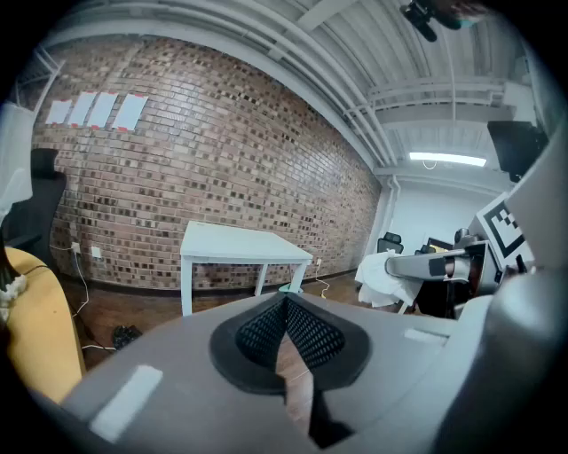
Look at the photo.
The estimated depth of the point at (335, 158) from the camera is 1.7 m.
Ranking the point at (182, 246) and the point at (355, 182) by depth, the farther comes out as the point at (355, 182).
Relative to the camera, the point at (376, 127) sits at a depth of 1.5 m.
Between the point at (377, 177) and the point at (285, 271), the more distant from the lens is the point at (377, 177).
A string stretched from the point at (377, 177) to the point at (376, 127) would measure 1.6 m.
